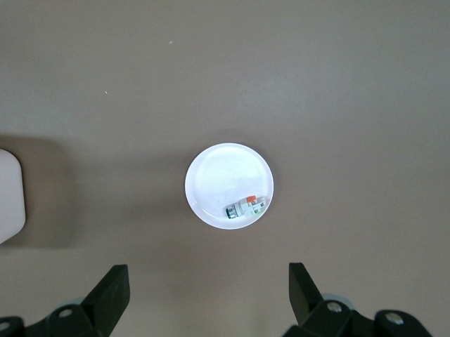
In the left-right direction, the pink plate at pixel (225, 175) is displaced from the claw by 0.012 m right.
The approach-axis offset between the TCP and the pink plate is 0.415 m.
